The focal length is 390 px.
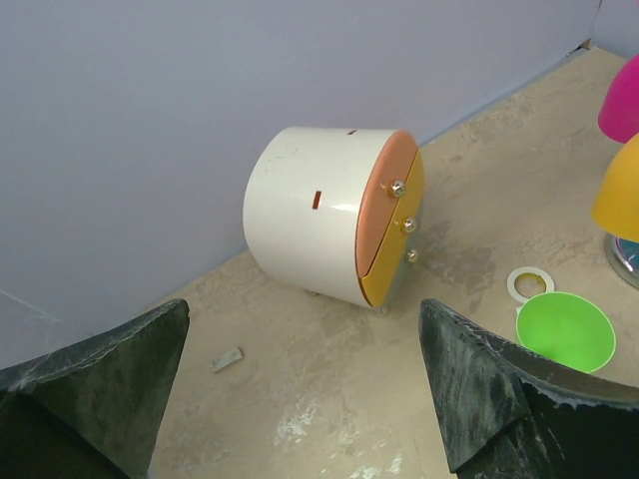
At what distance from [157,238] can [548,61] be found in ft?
2.854

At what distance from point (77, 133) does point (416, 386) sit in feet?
1.865

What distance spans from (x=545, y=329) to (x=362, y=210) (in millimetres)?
243

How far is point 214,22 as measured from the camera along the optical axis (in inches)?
19.38

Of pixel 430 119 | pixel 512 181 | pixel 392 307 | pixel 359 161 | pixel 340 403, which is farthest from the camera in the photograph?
pixel 430 119

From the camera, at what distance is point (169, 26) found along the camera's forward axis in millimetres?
473

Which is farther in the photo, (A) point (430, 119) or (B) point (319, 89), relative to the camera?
(A) point (430, 119)

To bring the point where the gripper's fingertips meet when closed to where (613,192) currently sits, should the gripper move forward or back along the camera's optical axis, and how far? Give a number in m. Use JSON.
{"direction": "forward", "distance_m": 0.209}

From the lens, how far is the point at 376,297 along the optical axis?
1.637ft

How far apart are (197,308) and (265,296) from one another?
0.447 ft

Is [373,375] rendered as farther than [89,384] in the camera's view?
Yes

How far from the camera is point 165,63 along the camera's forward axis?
498 mm

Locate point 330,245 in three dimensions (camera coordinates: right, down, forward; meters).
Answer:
(0.007, 0.004, 0.450)

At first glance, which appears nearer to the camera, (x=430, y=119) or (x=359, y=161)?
(x=359, y=161)

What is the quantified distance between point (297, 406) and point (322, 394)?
42 mm

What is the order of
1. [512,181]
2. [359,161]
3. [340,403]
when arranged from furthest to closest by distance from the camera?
[512,181], [340,403], [359,161]

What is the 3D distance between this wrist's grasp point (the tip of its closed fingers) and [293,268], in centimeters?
36.8

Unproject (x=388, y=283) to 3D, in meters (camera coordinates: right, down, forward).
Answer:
(0.086, 0.055, 0.521)

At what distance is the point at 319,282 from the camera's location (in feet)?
1.675

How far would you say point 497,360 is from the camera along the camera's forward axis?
8.7 centimetres

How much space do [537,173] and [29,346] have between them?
34.30 inches

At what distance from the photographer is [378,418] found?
1.733ft

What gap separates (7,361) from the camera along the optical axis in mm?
530

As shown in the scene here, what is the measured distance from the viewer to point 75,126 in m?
0.497

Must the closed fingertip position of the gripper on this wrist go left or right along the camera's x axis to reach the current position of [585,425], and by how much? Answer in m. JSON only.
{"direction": "right", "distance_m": 0.047}

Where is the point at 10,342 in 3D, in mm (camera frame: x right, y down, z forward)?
(-450, 143, 550)

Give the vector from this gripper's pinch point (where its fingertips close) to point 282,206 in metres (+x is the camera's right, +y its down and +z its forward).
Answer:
(-0.044, -0.070, 0.329)
